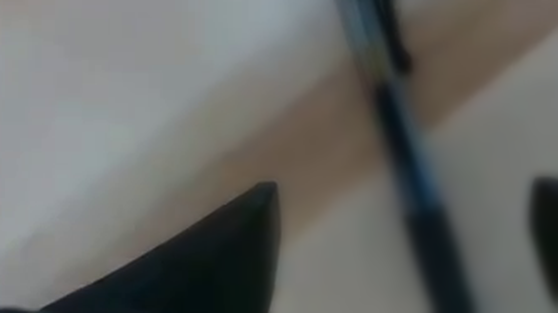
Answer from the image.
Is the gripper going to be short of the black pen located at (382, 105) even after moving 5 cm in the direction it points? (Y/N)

N

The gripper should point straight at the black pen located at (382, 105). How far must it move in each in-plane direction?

0 cm left, then 1 cm up

